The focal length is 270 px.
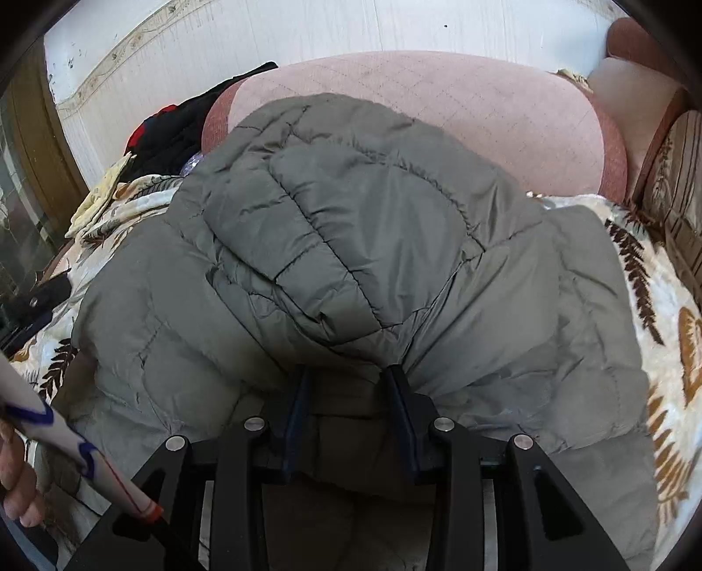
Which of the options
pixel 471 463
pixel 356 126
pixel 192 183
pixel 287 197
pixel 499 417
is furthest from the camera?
pixel 192 183

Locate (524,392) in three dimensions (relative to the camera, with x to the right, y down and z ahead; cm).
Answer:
(8.4, 4.3, 10.3)

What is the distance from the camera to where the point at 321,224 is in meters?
0.115

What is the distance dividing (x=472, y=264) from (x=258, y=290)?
0.099 m

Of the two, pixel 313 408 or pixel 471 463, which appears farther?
pixel 313 408

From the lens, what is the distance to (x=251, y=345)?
115 mm

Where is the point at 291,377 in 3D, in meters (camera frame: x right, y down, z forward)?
(-0.022, 0.030, 0.102)

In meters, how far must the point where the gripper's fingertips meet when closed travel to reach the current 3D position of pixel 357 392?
0.022

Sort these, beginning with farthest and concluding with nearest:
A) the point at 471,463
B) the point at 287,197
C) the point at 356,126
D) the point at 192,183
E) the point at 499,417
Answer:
the point at 192,183 > the point at 356,126 > the point at 287,197 > the point at 499,417 > the point at 471,463

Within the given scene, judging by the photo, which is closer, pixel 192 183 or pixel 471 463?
pixel 471 463

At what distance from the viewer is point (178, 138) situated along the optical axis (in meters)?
0.450

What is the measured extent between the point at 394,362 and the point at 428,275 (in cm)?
4.0

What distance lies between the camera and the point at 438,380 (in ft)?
0.357

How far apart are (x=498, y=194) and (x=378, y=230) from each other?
2.71 inches

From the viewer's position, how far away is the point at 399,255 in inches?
4.38

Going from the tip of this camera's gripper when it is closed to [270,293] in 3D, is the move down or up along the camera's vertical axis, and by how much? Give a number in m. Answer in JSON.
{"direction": "up", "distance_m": 0.041}

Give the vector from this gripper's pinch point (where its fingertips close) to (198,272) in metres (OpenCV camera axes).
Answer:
(-0.083, -0.053, 0.003)

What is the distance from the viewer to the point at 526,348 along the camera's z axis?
10.5 cm

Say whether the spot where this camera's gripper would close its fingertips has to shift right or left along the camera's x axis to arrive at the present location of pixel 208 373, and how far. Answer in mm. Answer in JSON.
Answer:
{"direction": "left", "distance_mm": 67}

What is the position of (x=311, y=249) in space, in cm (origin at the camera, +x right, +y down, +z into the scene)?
(-1.5, -2.3, 11.4)

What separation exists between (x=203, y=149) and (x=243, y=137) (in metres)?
0.363

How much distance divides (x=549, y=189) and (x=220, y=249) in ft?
1.465

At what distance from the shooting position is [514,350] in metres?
0.105

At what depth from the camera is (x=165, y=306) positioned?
0.415ft

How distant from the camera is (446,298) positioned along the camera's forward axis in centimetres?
11.1

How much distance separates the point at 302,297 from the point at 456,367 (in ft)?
0.237

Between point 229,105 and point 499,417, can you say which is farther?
point 229,105
